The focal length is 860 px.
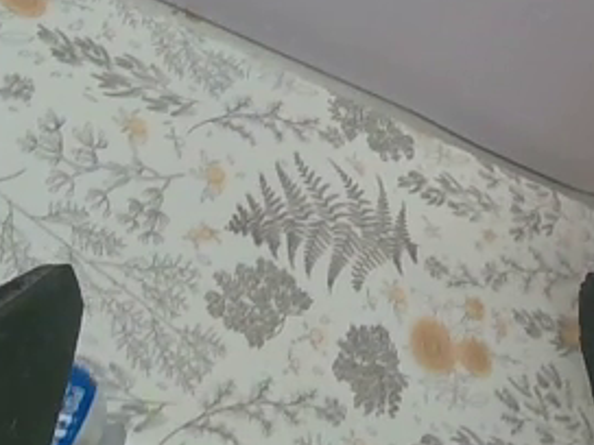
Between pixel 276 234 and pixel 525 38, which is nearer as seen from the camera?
pixel 276 234

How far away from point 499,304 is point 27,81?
1.232 feet

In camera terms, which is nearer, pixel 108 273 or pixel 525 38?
pixel 108 273

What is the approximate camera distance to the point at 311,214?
23.14 inches

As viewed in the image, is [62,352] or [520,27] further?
[520,27]

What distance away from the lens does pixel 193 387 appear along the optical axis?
19.28 inches

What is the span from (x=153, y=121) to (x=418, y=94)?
245 millimetres

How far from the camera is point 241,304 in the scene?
0.529m

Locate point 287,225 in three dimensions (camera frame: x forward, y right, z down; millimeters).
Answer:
(572, -6, 2)

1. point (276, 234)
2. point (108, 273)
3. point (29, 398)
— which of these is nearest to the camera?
point (29, 398)

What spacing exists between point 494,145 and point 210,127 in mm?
294

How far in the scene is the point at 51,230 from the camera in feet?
1.575

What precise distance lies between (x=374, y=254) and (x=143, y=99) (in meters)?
0.192

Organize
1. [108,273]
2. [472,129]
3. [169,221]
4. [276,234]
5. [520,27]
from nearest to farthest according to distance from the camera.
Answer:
[108,273] → [169,221] → [276,234] → [520,27] → [472,129]

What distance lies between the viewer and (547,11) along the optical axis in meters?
0.611

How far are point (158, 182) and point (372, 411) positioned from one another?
19.8 cm

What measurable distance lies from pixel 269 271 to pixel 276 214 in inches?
1.65

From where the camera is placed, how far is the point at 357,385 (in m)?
0.552

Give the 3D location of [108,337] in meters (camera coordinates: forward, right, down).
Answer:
(0.474, -0.102, 0.062)

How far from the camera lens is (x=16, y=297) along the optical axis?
0.426ft

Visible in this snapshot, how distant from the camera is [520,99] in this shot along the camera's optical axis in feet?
2.281

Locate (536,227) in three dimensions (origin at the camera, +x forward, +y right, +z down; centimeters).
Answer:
(71.7, 20.2, 0.4)

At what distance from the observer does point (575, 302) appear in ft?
2.320
